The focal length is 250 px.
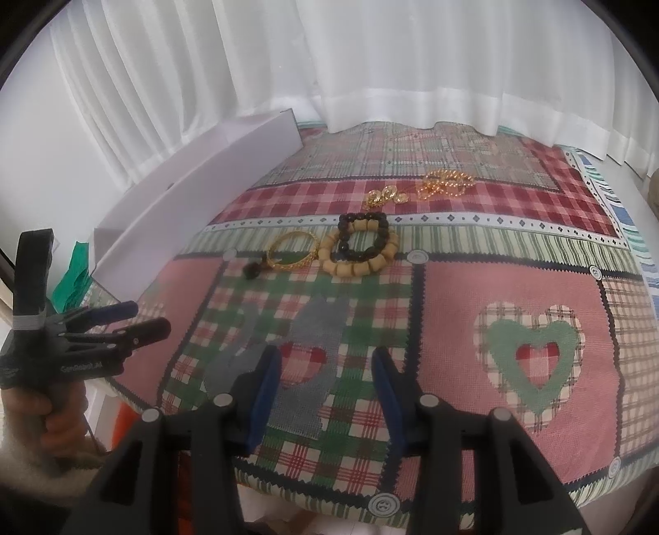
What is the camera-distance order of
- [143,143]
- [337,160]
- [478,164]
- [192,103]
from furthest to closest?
[143,143], [192,103], [337,160], [478,164]

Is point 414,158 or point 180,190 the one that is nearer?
point 180,190

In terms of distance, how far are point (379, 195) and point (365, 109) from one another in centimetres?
33.1

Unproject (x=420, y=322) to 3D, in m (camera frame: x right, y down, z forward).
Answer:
(0.083, 0.034, 0.208)

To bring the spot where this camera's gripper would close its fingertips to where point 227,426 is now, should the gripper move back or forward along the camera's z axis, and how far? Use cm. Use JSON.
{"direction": "back", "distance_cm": 6.1}

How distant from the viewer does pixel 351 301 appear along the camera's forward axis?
9.52 inches

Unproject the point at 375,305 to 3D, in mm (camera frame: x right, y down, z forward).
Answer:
(46, 20, 231)

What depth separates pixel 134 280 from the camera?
12.83 inches

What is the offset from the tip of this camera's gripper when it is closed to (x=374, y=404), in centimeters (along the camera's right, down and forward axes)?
(3.7, 5.7, 4.9)

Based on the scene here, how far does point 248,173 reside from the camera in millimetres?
424

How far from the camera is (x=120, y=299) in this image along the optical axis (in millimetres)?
313

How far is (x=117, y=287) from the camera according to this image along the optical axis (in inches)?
11.88

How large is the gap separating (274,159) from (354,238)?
11.28 inches

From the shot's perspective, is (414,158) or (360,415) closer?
(360,415)

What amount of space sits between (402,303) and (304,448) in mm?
152

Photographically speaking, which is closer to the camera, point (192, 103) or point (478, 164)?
point (478, 164)

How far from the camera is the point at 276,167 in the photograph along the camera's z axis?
46.2 cm

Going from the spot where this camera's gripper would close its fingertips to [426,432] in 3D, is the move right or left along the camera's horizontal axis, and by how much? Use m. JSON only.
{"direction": "right", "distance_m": 0.031}

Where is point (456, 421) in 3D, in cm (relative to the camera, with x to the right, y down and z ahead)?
(4.2, 4.3, 6.3)

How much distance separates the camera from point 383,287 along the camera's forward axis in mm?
240

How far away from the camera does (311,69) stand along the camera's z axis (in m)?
0.429

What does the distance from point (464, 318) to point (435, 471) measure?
0.590ft

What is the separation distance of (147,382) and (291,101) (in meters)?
0.710

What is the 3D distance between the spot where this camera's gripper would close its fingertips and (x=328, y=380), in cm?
8.4

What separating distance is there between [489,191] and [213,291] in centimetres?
39.7

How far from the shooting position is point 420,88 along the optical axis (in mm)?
367

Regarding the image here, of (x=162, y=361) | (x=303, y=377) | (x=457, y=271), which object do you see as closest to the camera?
(x=303, y=377)
